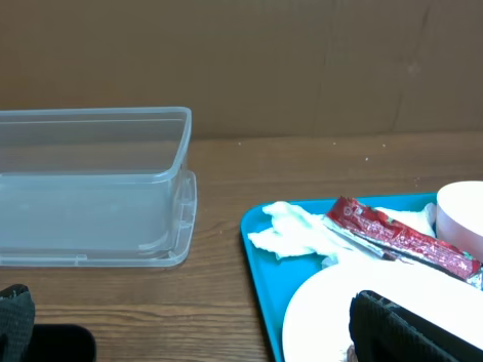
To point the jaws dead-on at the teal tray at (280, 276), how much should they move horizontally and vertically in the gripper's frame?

3.2 in right, 5.6 in down

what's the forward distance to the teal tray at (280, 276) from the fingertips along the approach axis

6.8 in

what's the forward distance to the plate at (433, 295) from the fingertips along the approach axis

5.2 in

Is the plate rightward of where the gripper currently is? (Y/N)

Y

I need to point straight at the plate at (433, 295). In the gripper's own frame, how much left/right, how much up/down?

7.7 in right, 5.0 in down

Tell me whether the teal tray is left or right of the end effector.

Right

